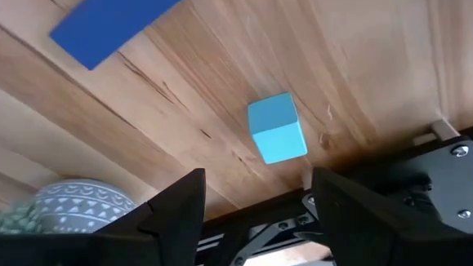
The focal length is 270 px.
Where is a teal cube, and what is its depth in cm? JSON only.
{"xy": [274, 125], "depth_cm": 15.5}
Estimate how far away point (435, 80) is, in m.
0.175
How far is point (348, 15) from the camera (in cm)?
14.3
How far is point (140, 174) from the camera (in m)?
0.232
